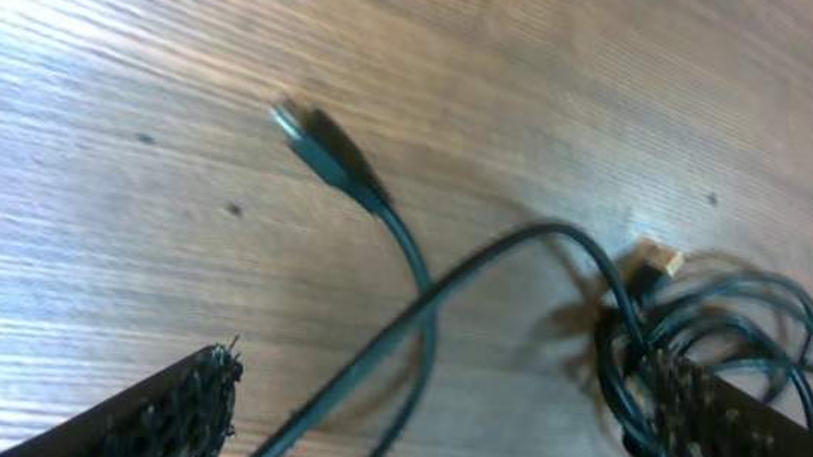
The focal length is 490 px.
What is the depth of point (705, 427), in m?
0.080
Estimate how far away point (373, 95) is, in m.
0.178
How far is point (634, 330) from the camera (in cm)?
24.0
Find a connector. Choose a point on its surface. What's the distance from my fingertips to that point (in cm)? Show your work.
Where the fingertips would meet: pixel (446, 377), depth ≈ 9.5 cm
Connector: pixel (319, 141), depth ≈ 17.5 cm
Ahead = object depth − fingertip depth = 17.5 − 9.5 = 8.0 cm
Right of the fingertips ≈ -4.7 cm
Down from the fingertips ≈ -5.7 cm
Distance = √(ahead² + right² + down²) = √(8.0² + (-4.7)² + (-5.7)²) = 10.9 cm
